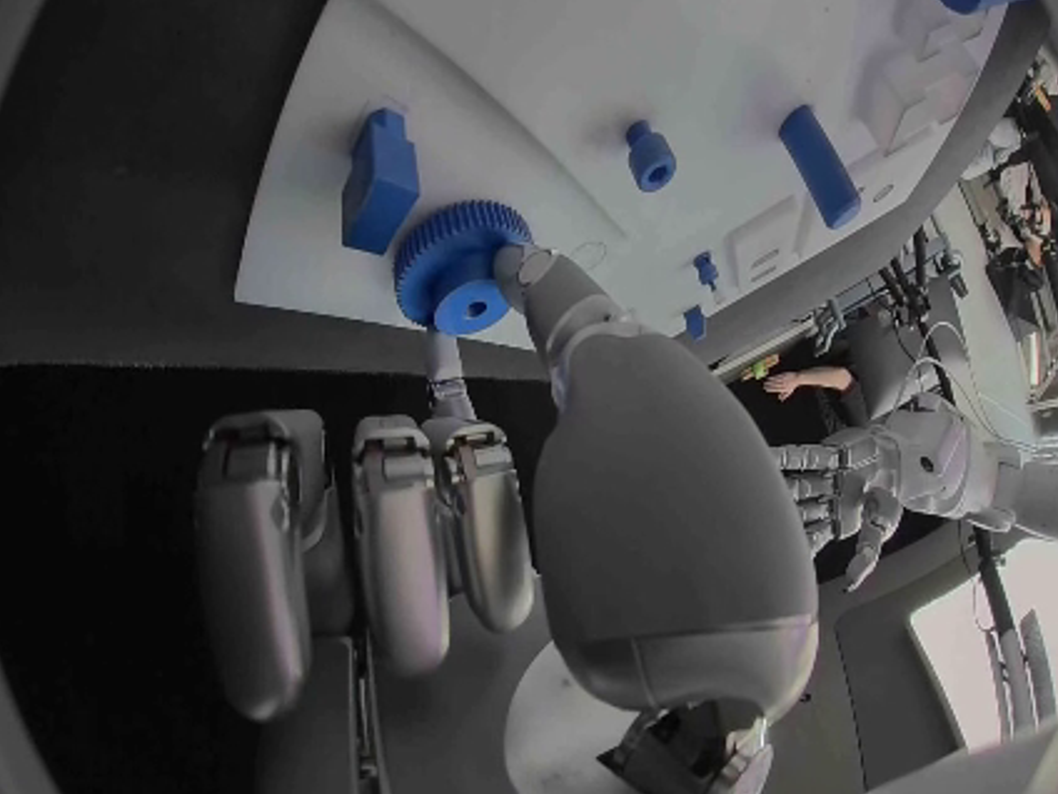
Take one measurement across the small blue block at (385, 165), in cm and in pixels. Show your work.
True size ~ 3.0 cm
Endpoints: (367, 253), (397, 114)
Size in pixels = sqrt((397 - 367)**2 + (253 - 114)**2) = 142 px
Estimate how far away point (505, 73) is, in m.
0.06
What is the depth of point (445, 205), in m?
0.11
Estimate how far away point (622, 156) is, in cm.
9.4
